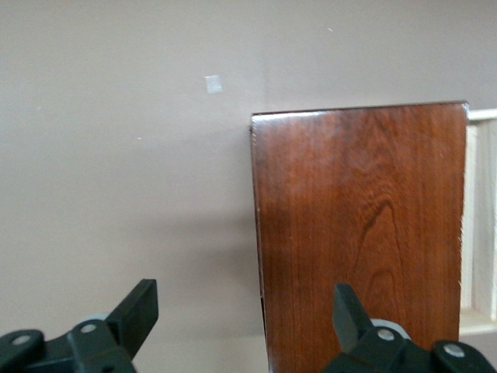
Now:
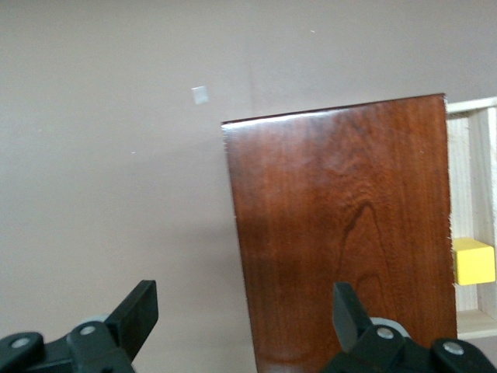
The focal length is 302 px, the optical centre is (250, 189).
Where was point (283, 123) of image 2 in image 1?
[312, 119]
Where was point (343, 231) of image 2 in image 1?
[363, 229]
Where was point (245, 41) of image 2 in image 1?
[262, 33]
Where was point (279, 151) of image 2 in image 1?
[307, 146]
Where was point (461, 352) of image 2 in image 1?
on the gripper
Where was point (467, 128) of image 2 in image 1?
[475, 136]
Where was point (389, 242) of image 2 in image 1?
[404, 241]
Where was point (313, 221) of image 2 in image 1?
[335, 217]
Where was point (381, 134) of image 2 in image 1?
[406, 136]
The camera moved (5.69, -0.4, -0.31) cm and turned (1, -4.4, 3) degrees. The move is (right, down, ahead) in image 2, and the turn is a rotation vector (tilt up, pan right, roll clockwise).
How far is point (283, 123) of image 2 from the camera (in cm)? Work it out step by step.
Match in image 1: (312, 119)
Lens distortion: small
Without the rotation = (312, 119) rotated by (-1, 4.4, -3) degrees = (333, 119)
Shift in x = 333 - 283 = 50 px
Pixels from centre = 333 - 250 = 83 px
Depth = (focal length × move right - pixels from centre × move ahead) / shift = (302 × 5.69 - 83 × (-0.31)) / 50 = (1718.38 - (-25.73)) / 50 = 1744.11 / 50 = 34.9 cm
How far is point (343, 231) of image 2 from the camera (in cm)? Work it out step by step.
Match in image 1: (363, 229)
Lens distortion: small
Without the rotation = (363, 229) rotated by (-1, 4.4, -3) degrees = (393, 229)
Shift in x = 393 - 343 = 50 px
Pixels from centre = 393 - 250 = 143 px
Depth = (focal length × move right - pixels from centre × move ahead) / shift = (302 × 5.69 - 143 × (-0.31)) / 50 = (1718.38 - (-44.33)) / 50 = 1762.71 / 50 = 35.3 cm
